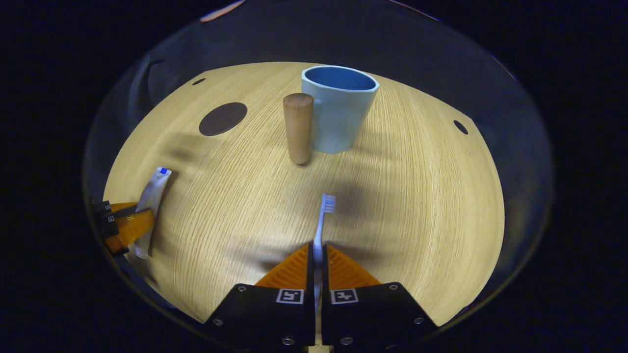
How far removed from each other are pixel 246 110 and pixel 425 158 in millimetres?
308

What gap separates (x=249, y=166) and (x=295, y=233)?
0.103 meters

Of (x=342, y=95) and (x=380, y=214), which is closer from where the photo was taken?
(x=342, y=95)

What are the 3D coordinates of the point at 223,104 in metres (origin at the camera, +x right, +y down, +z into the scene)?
(-0.179, -0.170, 0.235)

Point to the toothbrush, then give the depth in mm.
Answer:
(319, 248), 134 mm

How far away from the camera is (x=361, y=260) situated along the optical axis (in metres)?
0.136

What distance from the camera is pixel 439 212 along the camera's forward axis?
16.1cm

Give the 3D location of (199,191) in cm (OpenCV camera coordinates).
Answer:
(-14.4, 1.5, 15.8)

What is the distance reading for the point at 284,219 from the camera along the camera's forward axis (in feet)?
0.498

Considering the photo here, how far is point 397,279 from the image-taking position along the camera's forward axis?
124 mm

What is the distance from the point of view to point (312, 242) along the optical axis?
0.143 m

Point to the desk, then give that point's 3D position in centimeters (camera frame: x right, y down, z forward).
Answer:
[417, 196], at (13.1, 2.2, 17.1)

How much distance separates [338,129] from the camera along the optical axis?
0.507 ft

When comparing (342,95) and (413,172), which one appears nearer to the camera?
(342,95)

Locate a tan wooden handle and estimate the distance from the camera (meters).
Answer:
(298, 127), 0.116 meters

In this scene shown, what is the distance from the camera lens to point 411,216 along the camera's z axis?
6.23 inches

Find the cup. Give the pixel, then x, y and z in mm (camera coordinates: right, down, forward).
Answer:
(338, 110), at (22, -74, 131)

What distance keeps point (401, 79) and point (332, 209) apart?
47.2cm

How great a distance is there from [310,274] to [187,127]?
0.330 metres

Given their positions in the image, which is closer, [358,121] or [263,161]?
[358,121]

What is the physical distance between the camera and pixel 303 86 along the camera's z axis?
0.414 ft
